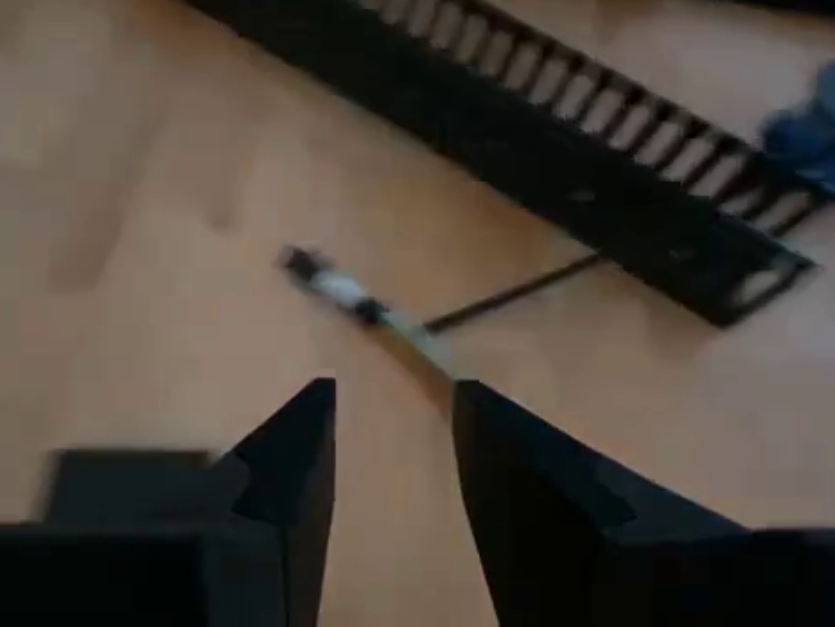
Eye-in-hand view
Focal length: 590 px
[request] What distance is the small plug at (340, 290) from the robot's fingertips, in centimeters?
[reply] About 12.8cm straight-line.
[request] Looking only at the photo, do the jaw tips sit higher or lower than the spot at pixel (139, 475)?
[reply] In the photo, the jaw tips appear higher than the spot at pixel (139, 475).
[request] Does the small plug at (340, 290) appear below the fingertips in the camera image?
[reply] No.
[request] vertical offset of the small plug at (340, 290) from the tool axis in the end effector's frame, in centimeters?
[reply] It's 2.0cm down.
